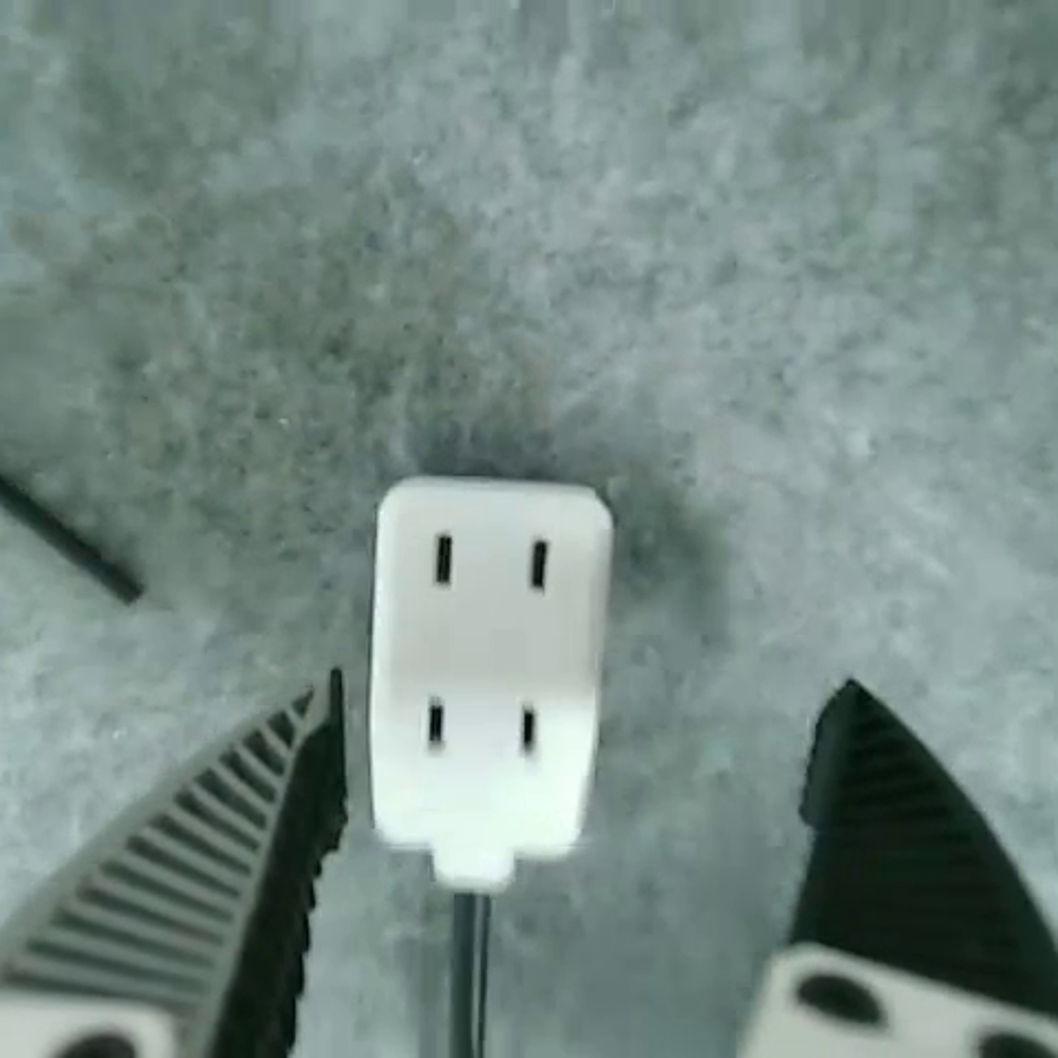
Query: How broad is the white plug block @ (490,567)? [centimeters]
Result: 3.0
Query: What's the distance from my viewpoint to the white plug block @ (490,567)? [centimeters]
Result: 12.4
